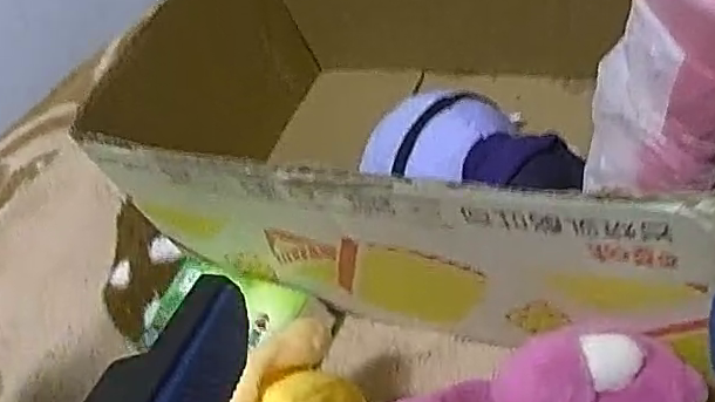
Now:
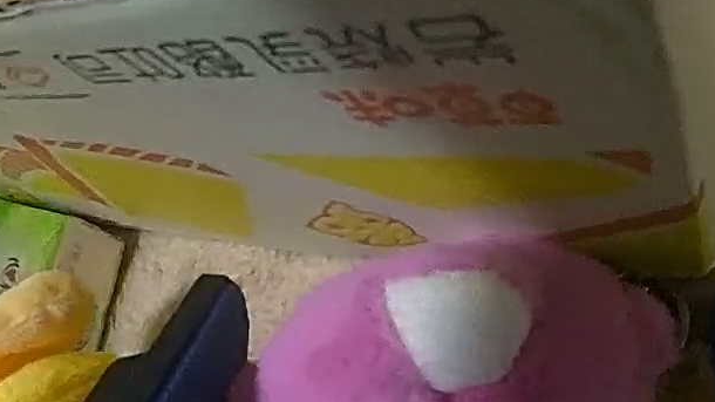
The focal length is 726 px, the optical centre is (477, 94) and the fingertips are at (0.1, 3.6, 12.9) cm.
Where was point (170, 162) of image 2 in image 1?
[456, 266]
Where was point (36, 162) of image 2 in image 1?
[333, 255]
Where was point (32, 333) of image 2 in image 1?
[303, 354]
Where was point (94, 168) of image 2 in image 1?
[381, 265]
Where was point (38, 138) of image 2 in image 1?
[362, 241]
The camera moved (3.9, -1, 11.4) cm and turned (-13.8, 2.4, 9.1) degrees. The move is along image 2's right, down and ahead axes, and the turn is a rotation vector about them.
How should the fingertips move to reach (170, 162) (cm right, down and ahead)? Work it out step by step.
Same point in image 1: (456, 266)
Lens distortion: significant, but it mostly cancels in the depth
Without the rotation = (456, 266) rotated by (13.8, -2.4, -9.1) degrees = (440, 92)
Disparity in x = 440 - 170 = 270 px
Pixels from centre = 440 - 477 = -37 px
Depth = (focal length * move right - pixels from centre * move ahead) / disparity = (726 * 3.9 - (-37) * 11.4) / 270 = (2831.4 - (-421.8)) / 270 = 3253.2 / 270 = 12.0 cm
Right of the camera ~ -5.4 cm
Down from the camera ~ 1.2 cm
Offset = (right, down, depth) - fingertips = (-5.4, 1.2, 12.0) - (0.1, 3.6, 12.9) = (-5.5, -2.4, -0.9) cm
Is that point where the fingertips would close? no
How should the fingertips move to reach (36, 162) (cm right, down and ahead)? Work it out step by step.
Same point in image 1: (333, 255)
Lens distortion: too large to triangulate
Depth ~ 13.3 cm
Right of the camera ~ -9.4 cm
Down from the camera ~ 1.4 cm
Offset = (right, down, depth) - fingertips = (-9.4, 1.4, 13.3) - (0.1, 3.6, 12.9) = (-9.5, -2.2, 0.4) cm
Is that point where the fingertips would close? no
